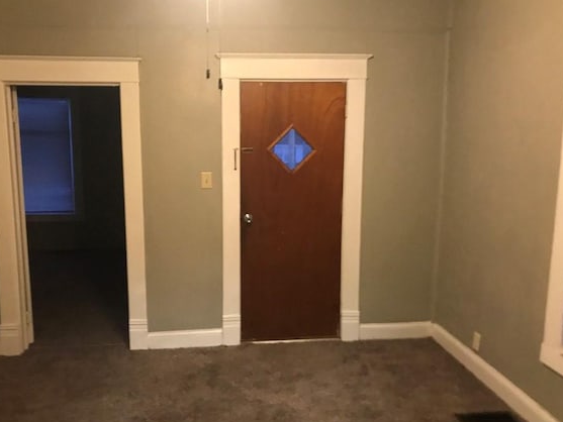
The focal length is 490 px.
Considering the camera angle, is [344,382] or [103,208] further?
[103,208]

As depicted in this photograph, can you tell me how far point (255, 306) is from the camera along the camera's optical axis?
3640 millimetres

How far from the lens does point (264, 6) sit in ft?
10.9

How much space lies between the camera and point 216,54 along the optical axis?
3324 mm

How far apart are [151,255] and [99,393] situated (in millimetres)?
956

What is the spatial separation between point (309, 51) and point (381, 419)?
237 centimetres

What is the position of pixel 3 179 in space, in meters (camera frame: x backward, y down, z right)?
(-3.27, -0.21, -1.87)

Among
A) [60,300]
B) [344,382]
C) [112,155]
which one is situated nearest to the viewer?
[344,382]

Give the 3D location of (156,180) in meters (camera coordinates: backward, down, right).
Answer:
(-3.40, -0.21, -0.87)

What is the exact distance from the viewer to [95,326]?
394 centimetres

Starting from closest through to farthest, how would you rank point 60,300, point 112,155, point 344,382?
1. point 344,382
2. point 60,300
3. point 112,155

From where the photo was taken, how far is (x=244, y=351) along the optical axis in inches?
139

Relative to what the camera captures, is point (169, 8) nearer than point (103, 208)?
Yes

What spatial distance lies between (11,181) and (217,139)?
55.7 inches

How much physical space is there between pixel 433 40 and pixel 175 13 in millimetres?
1803

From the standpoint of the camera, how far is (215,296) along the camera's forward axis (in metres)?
3.58

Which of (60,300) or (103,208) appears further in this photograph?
(103,208)

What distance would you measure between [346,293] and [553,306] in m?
1.47

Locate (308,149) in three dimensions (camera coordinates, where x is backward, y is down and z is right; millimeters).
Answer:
(-3517, -435, 193)

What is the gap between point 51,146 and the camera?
6457 millimetres

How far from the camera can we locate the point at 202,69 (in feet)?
10.9

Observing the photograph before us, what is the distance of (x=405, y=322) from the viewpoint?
3.81 meters

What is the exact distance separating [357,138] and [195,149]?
1147 millimetres
